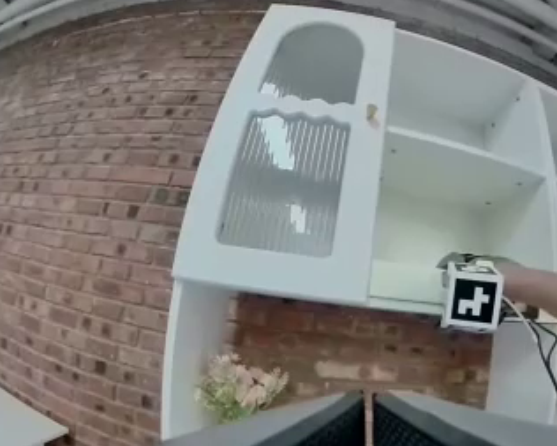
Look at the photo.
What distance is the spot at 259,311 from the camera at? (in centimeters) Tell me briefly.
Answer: The spot at 259,311 appears at a camera distance of 69.7 centimeters.
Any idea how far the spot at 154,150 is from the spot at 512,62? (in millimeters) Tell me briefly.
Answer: The Euclidean distance from the spot at 154,150 to the spot at 512,62 measures 1611 millimeters.
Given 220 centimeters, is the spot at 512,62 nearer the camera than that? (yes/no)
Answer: yes
